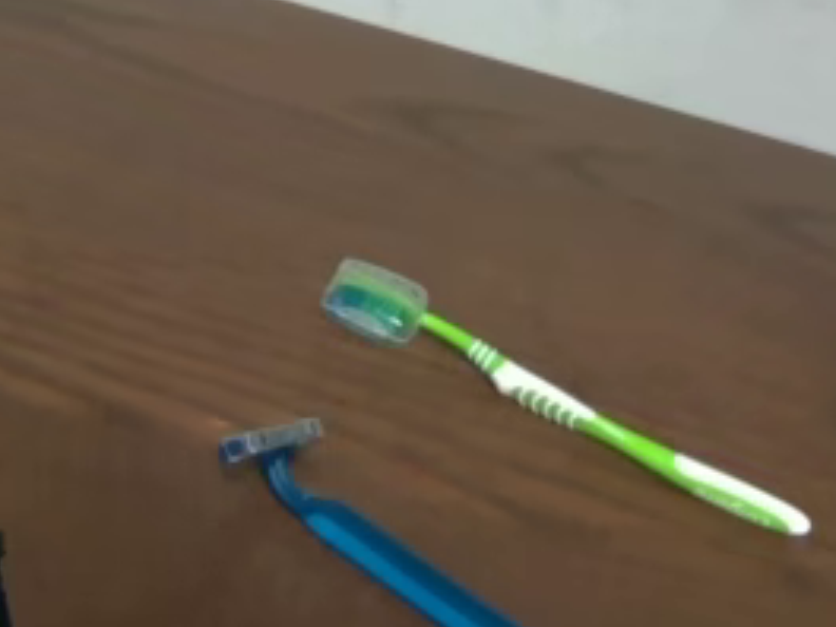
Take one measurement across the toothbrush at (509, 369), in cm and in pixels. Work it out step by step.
True size ≈ 18.2 cm
Edges: (335, 282), (805, 517)
Size in the image = sqrt((805 - 335)^2 + (517 - 282)^2) = 525 px
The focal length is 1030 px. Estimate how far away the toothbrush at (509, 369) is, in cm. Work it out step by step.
Depth = focal length * true size / size in the image = 1030 * 18.2 / 525 = 35.7 cm
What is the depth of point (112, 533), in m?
0.282
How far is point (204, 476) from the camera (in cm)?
30.6
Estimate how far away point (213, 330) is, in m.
0.358
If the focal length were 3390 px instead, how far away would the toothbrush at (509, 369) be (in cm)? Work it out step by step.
Depth = focal length * true size / size in the image = 3390 * 18.2 / 525 = 117.5 cm
